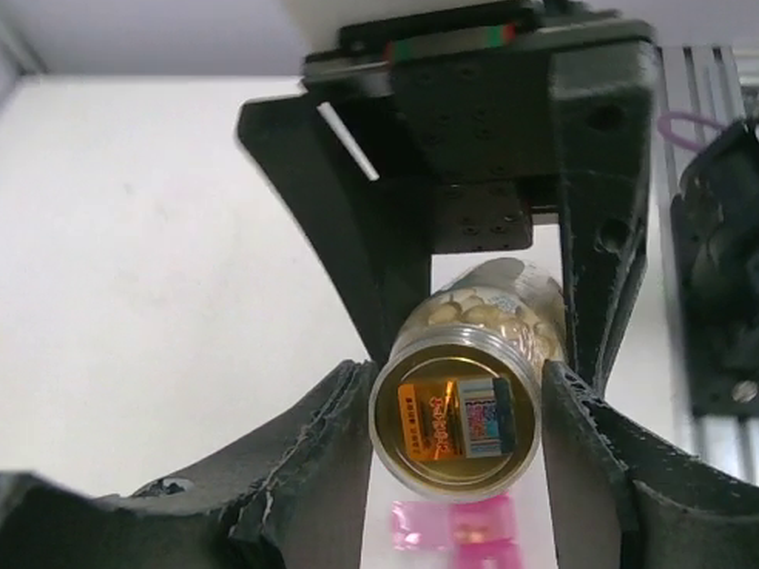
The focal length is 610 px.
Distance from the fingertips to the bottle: 1.6 cm.
